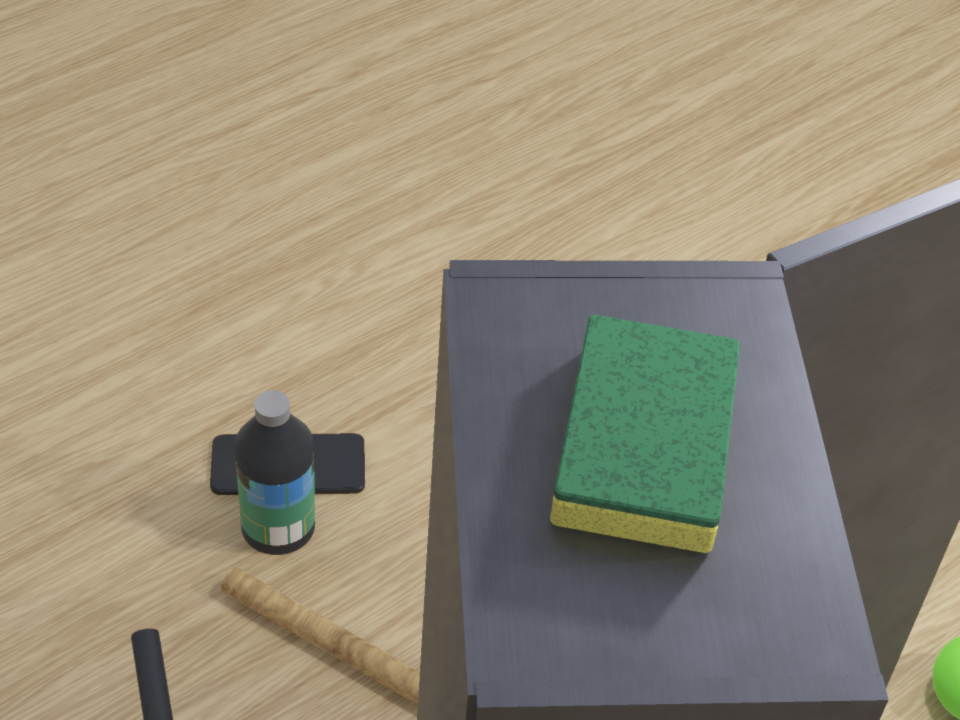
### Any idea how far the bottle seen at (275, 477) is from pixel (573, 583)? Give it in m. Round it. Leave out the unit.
0.8

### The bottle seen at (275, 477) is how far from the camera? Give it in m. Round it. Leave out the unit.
1.5

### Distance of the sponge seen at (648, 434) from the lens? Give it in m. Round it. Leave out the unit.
0.8

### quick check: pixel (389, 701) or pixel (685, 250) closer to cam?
pixel (389, 701)

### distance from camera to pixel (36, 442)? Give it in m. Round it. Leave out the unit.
1.6

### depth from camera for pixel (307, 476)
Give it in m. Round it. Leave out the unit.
1.5

